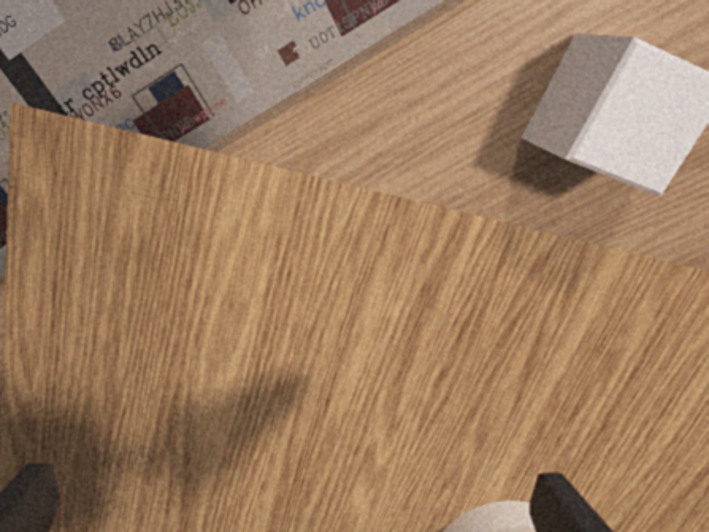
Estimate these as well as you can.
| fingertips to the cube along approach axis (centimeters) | 6.4 |
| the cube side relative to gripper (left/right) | right |
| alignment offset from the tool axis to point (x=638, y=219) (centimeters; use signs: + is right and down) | [+12.1, -2.9] |
